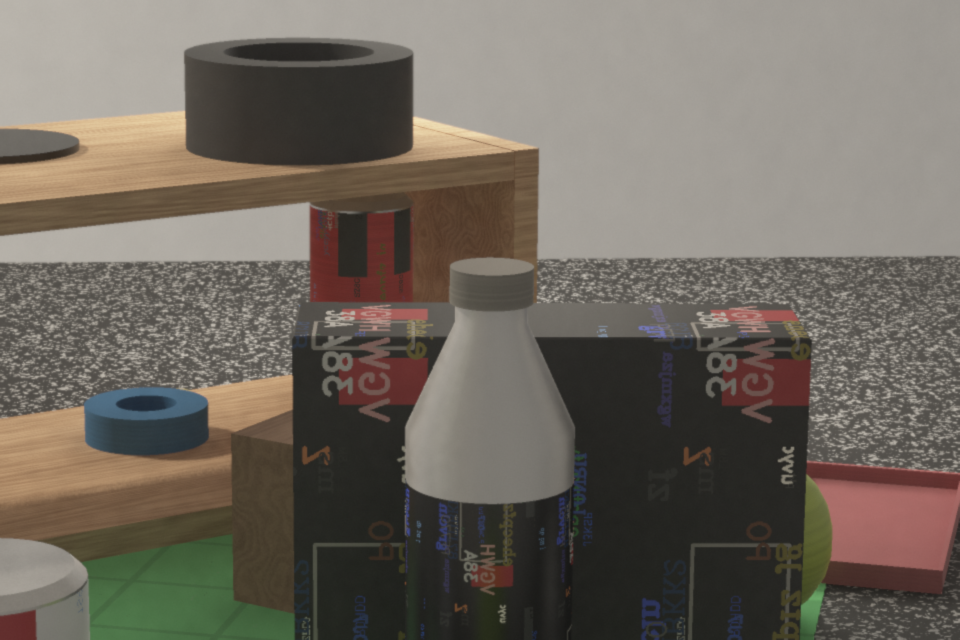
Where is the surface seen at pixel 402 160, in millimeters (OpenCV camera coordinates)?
(-38, -78, 1241)

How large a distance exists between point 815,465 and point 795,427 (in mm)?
344

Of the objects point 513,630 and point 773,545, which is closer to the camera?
point 513,630

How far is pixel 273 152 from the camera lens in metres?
1.22

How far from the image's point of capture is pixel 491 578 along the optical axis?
893mm

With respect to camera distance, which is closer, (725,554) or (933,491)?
(725,554)

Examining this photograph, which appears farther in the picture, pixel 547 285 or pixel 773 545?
pixel 547 285

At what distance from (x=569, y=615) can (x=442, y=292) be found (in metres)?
0.44

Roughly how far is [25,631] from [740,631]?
321 mm

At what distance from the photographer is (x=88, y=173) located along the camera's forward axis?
3.929ft

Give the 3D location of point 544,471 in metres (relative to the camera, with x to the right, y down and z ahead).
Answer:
(0.023, 0.053, 0.891)

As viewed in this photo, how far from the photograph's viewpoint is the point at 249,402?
4.600 feet

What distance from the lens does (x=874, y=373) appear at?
154.1cm

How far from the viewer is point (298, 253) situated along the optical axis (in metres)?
4.06

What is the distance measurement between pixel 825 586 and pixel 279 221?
114.93 inches

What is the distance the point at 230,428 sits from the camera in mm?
1350

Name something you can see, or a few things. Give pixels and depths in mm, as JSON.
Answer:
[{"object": "bottle", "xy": [489, 474], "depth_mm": 884}]

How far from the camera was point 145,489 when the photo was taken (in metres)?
1.24
